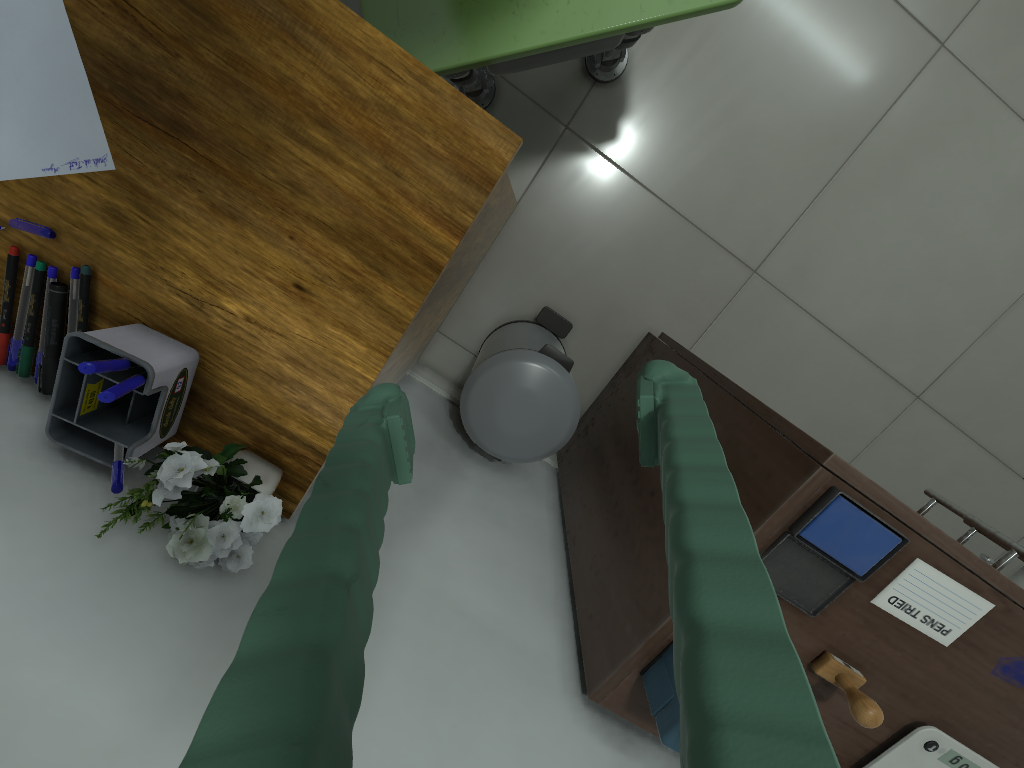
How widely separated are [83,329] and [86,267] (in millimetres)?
71

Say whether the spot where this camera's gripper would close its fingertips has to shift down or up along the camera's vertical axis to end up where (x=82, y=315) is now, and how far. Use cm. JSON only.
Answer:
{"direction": "up", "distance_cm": 9.0}

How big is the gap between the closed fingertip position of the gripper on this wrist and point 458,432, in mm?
902

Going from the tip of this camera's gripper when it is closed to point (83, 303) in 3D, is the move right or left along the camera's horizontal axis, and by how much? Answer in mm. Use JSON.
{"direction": "left", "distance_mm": 478}

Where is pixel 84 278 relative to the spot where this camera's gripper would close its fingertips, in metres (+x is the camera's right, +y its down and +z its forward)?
(-0.469, -0.128, 0.271)

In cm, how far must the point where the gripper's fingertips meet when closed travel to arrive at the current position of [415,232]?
32.4

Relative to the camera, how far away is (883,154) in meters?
1.115

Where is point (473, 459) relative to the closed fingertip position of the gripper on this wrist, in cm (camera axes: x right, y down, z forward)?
(-9.2, 15.6, 81.6)

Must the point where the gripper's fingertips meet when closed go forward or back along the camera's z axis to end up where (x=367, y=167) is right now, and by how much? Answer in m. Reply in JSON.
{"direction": "forward", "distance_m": 0.236}

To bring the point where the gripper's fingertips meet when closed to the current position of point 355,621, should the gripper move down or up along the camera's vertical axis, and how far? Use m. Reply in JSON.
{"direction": "down", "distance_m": 0.039}

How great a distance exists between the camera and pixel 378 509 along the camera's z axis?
15.4 centimetres

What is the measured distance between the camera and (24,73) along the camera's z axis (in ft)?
1.489

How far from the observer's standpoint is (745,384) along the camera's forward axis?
1.297 meters

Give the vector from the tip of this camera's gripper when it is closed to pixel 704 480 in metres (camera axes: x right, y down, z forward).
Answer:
(0.046, 0.012, -0.109)

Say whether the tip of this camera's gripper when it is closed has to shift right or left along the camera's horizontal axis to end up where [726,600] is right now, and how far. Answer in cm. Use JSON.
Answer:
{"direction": "right", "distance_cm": 3.3}

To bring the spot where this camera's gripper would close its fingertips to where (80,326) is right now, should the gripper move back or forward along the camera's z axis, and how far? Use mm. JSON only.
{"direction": "forward", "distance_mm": 286}

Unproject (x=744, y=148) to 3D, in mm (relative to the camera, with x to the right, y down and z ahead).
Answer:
(561, -568, 1121)

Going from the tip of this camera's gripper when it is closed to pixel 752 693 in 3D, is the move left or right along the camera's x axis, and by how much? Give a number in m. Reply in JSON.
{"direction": "right", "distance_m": 0.029}
